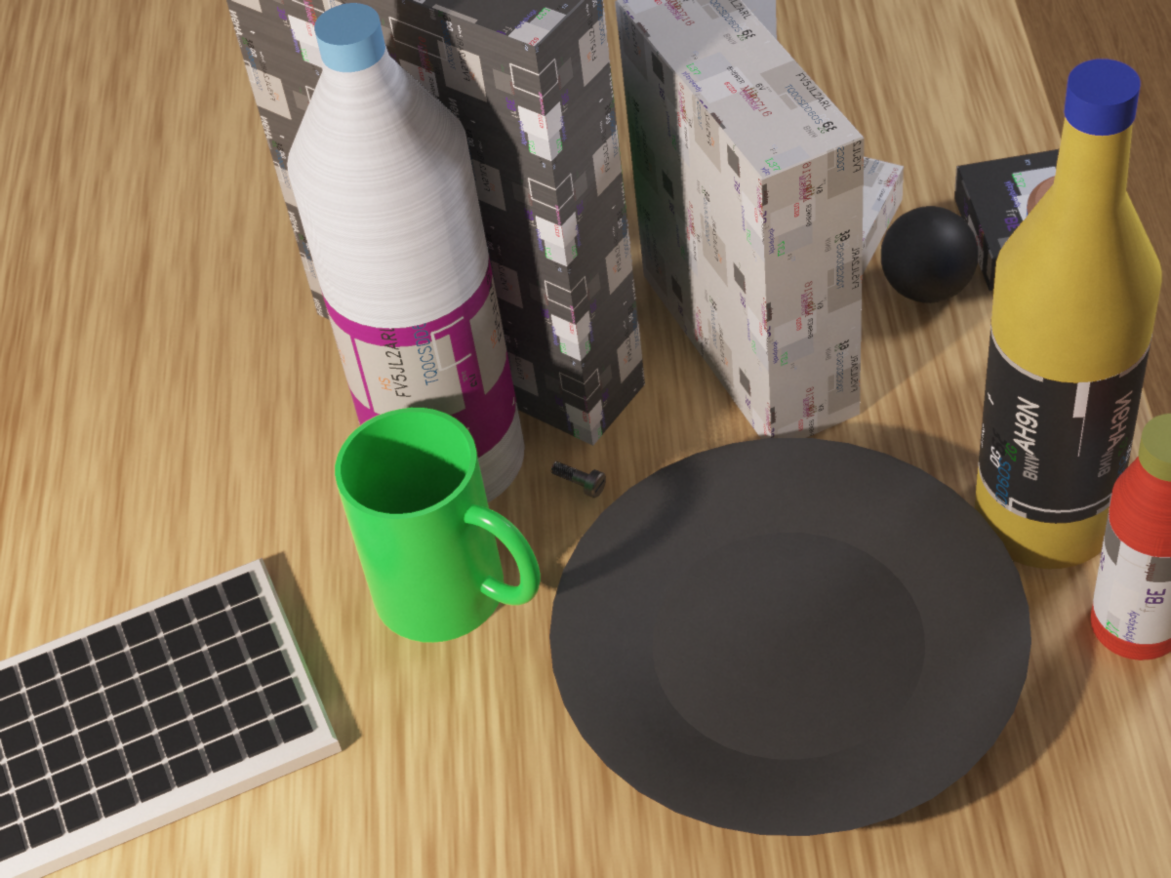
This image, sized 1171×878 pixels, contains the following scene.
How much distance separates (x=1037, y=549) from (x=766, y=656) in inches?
6.04

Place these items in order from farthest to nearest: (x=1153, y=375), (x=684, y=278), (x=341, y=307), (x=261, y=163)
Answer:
(x=1153, y=375)
(x=261, y=163)
(x=684, y=278)
(x=341, y=307)

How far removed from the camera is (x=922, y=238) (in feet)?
3.735

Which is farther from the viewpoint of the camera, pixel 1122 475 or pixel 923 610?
pixel 923 610

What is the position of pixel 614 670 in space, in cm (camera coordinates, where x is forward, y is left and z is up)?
(102.2, -1.5, -11.9)

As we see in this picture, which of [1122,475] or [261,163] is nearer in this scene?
[1122,475]

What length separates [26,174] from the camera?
4.369 feet

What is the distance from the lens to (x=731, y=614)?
1.046 m

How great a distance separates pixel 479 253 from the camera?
3.271 feet

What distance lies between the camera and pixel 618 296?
1.083 metres

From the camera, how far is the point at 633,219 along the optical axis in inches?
49.15

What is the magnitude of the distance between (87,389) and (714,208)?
41.3cm

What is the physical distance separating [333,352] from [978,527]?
1.324 feet

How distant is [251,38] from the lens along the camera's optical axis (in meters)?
1.048

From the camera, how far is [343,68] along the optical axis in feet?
2.962

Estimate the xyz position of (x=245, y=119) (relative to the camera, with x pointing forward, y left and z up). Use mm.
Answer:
(1346, 231, 217)

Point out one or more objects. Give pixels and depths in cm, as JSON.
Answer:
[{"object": "mug", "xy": [438, 545], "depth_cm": 99.6}, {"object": "bottle", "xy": [402, 244], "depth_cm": 95.0}]

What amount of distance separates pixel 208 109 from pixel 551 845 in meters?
0.620
